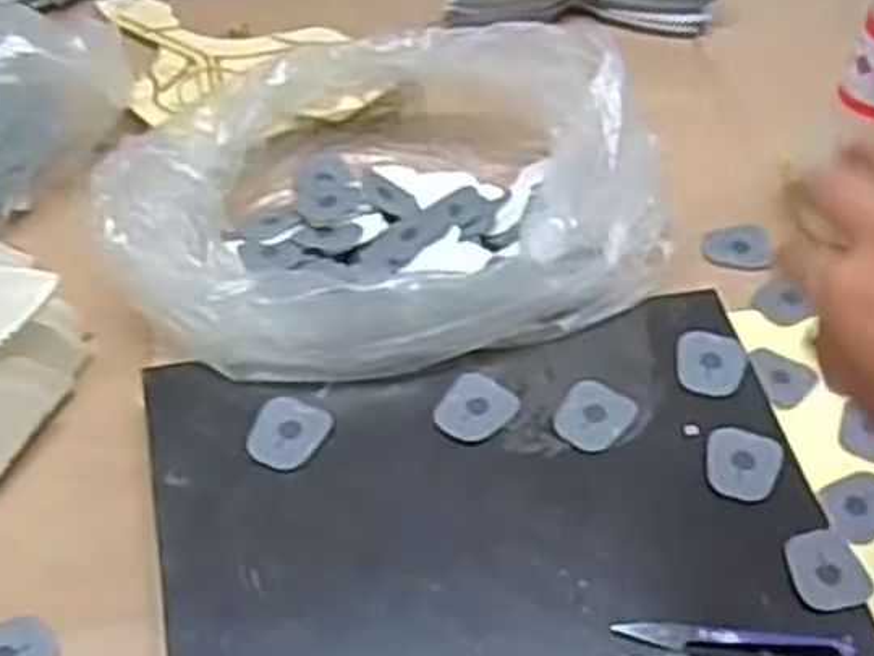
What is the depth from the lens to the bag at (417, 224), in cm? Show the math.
Edge pixels: (106, 270), (653, 137)
True span across the line of sight ≈ 30.0 cm
Span in the image = √((653 - 106)² + (270 - 137)²) = 563 px
Focal length ≈ 1110 px
Depth = focal length × true span / span in the image = 1110 × 30.0 / 563 = 59.1 cm
